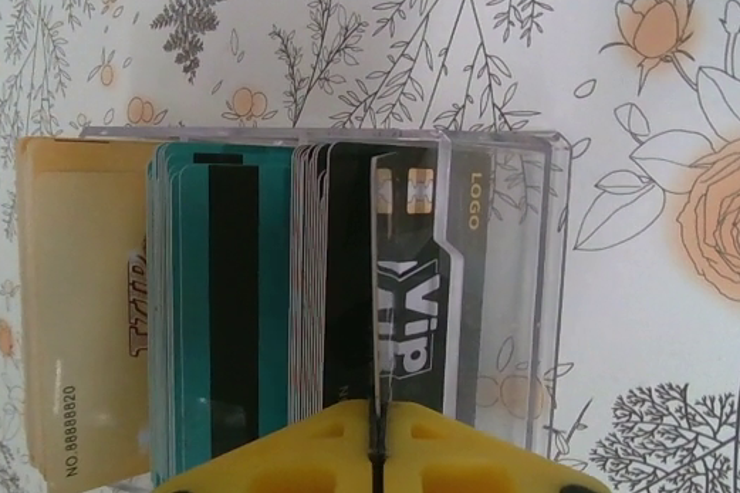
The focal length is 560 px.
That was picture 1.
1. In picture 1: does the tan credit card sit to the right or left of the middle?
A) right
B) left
B) left
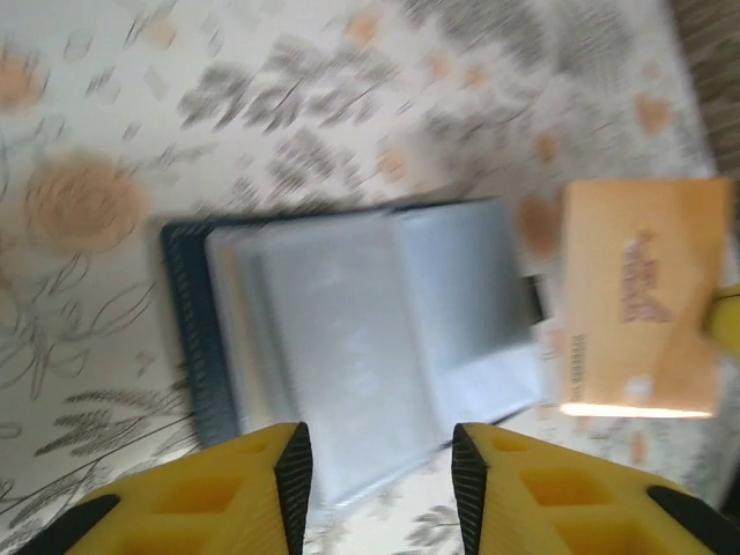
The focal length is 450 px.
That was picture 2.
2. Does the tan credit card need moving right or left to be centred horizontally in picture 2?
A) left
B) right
A) left
